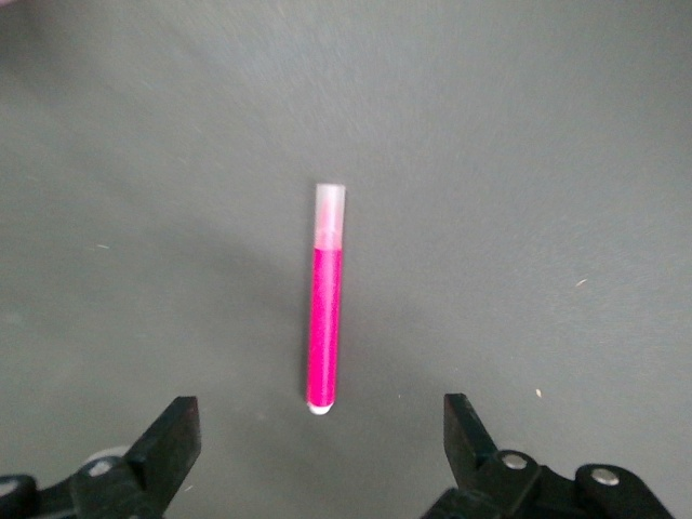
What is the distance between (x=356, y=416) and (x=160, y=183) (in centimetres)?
17.9

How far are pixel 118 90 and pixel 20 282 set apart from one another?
0.13 m

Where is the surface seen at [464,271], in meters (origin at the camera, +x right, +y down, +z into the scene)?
(0.066, 0.004, 0.242)

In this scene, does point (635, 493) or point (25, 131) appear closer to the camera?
point (635, 493)

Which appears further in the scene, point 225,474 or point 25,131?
point 225,474

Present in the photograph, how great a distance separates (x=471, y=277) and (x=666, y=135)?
131mm

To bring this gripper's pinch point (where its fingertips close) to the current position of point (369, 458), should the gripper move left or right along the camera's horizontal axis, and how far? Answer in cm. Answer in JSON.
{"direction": "right", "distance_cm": 2.3}

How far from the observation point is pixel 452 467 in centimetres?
13.8

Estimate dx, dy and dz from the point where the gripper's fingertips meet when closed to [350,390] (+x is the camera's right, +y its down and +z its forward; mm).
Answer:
(11, 14, 89)

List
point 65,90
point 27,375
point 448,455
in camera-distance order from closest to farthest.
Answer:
point 448,455 < point 65,90 < point 27,375

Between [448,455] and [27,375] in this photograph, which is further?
[27,375]

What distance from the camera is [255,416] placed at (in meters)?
0.26

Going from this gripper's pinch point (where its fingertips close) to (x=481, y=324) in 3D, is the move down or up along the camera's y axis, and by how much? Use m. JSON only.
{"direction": "up", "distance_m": 0.026}

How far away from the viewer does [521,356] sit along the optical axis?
25.0 cm

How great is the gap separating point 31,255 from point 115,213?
56mm

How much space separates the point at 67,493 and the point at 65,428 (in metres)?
0.20

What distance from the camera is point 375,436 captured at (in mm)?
258

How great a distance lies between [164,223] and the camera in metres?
0.24

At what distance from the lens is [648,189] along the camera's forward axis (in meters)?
0.23

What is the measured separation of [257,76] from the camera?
0.741ft

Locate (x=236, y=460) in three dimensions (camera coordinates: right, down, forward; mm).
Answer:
(-71, 123, 261)

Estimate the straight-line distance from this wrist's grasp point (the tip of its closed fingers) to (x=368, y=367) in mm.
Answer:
90

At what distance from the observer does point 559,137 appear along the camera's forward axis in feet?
0.76

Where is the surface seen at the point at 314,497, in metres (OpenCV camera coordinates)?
(-0.022, 0.149, 0.265)

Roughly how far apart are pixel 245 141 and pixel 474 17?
0.14 meters

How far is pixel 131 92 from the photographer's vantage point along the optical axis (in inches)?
8.95

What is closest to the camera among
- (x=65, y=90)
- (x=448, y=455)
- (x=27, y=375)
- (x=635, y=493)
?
(x=635, y=493)
